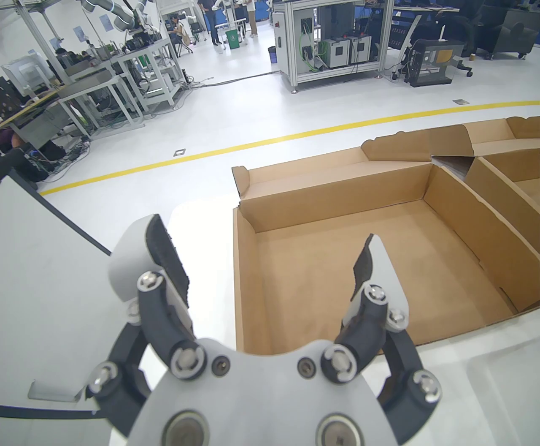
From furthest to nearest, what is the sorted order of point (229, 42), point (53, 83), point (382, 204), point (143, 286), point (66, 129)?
point (229, 42) > point (66, 129) > point (53, 83) > point (382, 204) > point (143, 286)

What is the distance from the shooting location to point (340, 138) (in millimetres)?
1823

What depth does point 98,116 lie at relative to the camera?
322.7cm

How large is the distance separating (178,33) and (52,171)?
5.199 metres

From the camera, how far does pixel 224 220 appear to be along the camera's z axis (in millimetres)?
390

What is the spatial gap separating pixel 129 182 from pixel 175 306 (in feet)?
7.469

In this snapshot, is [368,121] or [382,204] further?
[368,121]

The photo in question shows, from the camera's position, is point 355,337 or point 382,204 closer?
point 355,337

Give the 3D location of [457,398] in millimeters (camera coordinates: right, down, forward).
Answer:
(190, 170, 172)

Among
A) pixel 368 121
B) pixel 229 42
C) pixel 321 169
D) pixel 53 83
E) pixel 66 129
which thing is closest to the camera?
pixel 321 169

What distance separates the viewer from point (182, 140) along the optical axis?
2.341 meters

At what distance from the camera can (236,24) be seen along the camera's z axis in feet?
16.650

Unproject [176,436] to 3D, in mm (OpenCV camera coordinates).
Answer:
(-21, 52, 46)

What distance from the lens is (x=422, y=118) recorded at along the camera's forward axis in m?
1.833

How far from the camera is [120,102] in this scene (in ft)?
9.083

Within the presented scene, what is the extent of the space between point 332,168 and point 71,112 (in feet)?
13.142

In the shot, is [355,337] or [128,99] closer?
[355,337]

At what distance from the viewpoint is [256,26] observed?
514.0cm

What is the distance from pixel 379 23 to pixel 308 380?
3.625m

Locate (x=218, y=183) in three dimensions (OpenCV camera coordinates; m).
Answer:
(-0.375, -0.354, 1.684)

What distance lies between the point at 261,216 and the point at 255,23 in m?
7.167

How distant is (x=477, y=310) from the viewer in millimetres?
213

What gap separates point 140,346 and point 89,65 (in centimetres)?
467.1
